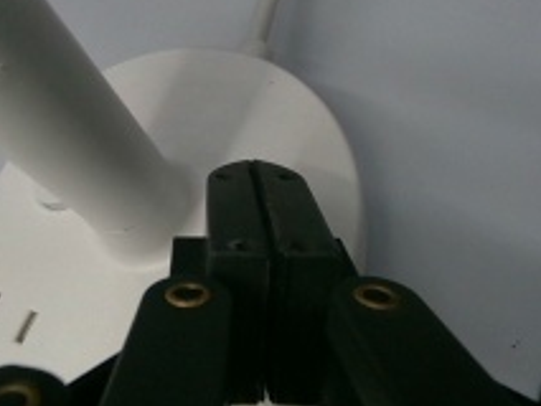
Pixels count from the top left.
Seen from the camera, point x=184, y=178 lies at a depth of 11.9 cm.
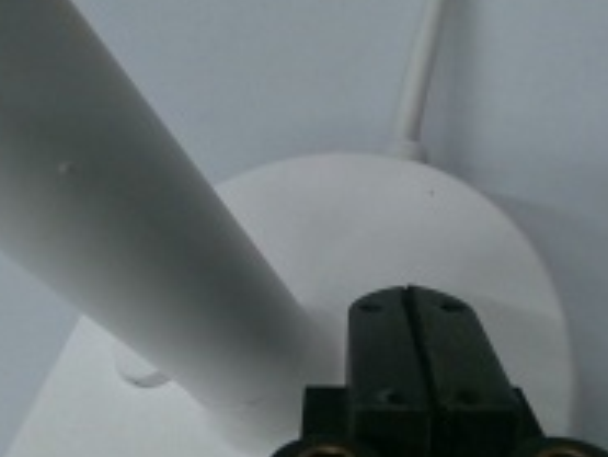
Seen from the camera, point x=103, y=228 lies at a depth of 7.1 cm.
